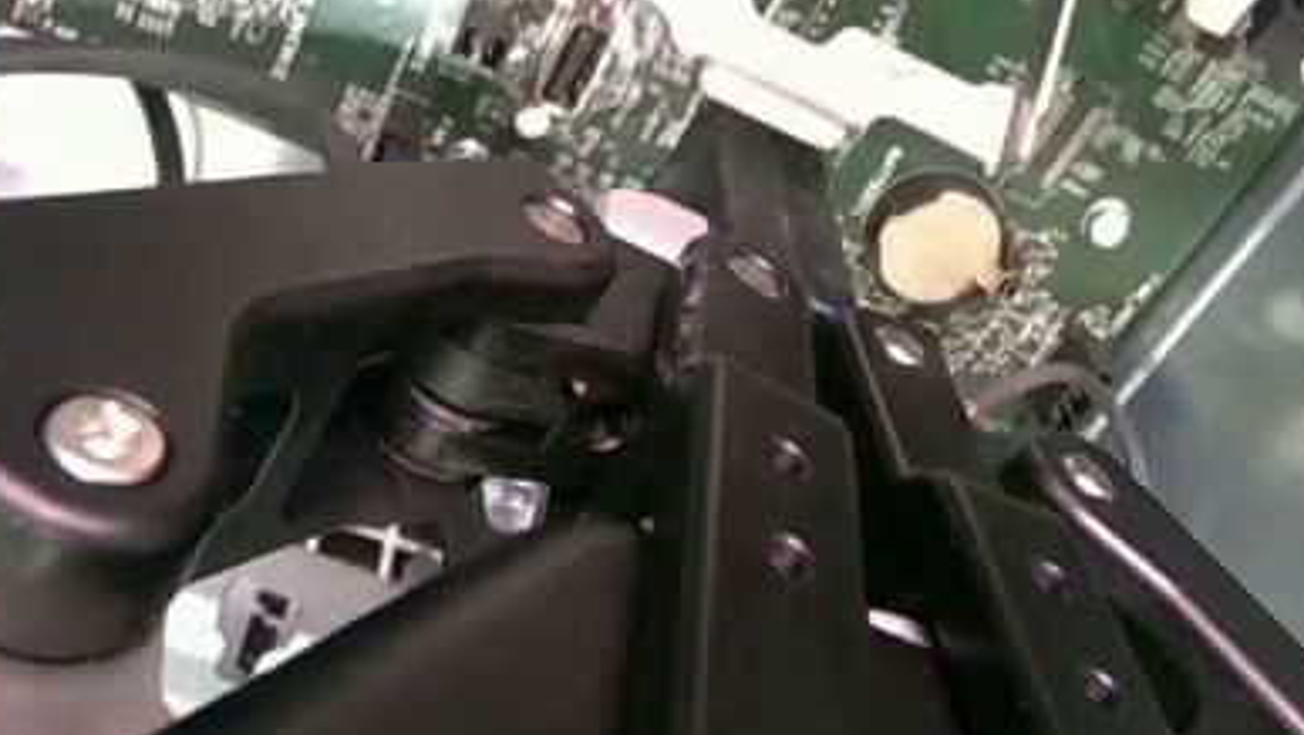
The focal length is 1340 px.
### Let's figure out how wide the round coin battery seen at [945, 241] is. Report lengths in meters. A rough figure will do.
Somewhere near 0.02m.

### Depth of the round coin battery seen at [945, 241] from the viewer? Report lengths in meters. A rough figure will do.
Somewhere near 0.21m.

